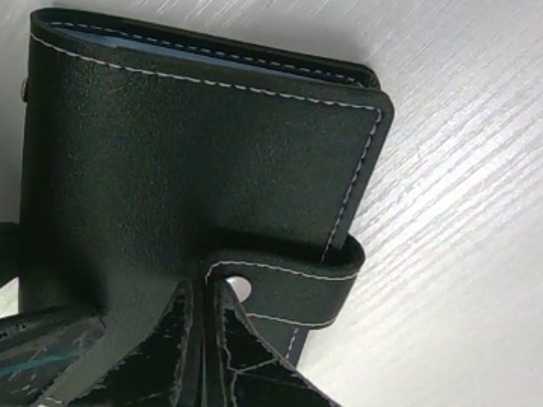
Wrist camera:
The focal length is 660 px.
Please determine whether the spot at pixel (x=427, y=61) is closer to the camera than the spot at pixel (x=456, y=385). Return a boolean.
true

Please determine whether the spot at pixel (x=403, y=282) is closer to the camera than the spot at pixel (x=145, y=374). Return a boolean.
false

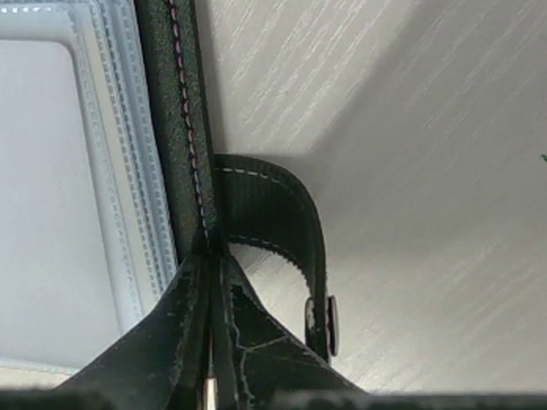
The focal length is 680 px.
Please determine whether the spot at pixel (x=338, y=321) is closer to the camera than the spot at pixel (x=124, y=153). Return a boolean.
false

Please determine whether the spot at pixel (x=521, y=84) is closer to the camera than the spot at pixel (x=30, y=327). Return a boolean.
true

